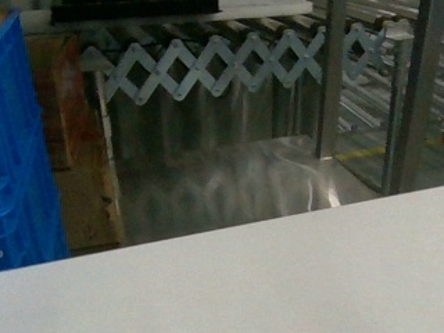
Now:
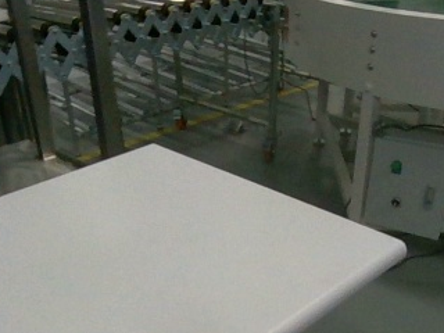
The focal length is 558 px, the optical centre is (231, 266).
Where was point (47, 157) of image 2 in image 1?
[324, 157]
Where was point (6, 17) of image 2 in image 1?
[312, 10]
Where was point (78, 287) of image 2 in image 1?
out of view
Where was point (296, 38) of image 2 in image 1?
out of view
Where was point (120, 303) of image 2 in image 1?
out of view
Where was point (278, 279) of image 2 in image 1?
out of view
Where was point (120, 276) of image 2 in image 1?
out of view
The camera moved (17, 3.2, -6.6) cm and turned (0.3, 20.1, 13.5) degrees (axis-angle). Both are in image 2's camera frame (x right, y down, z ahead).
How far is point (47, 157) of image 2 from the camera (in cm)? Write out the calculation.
Same point in image 1: (324, 157)
Lens distortion: small
Corrected for the turn = (324, 157) rotated by (-0.3, -20.1, -13.5) degrees = (100, 163)
Shift in x = 100 − 47 = 53 px
Pixels from centre = 100 − 231 = -131 px
Depth = (focal length × move right − pixels from centre × move ahead) / shift = (558 × 17 − (-131) × (-6.6)) / 53 = (9486 − 864.6) / 53 = 8621.4 / 53 = 162.7 cm
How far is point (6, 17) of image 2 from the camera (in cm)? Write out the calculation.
Same point in image 1: (312, 10)
Lens distortion: small
Corrected for the turn = (312, 10) rotated by (-0.3, -20.1, -13.5) degrees = (52, 17)
Shift in x = 52 − 6 = 46 px
Pixels from centre = 52 − 231 = -179 px
Depth = (focal length × move right − pixels from centre × move ahead) / shift = (558 × 17 − (-179) × (-6.6)) / 46 = (9486 − 1181.4) / 46 = 8304.6 / 46 = 180.5 cm
